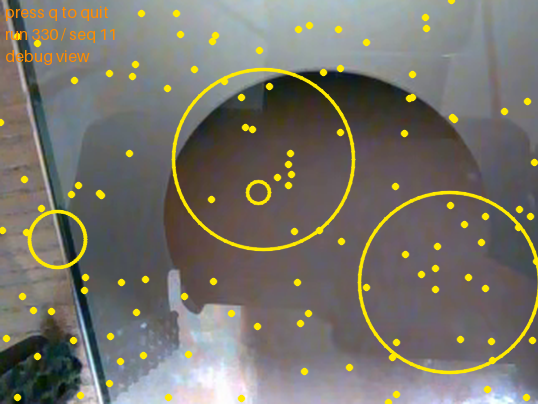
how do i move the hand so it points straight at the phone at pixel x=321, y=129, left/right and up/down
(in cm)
Right by 0 centimetres, then up by 5 centimetres
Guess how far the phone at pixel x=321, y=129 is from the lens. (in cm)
7 centimetres
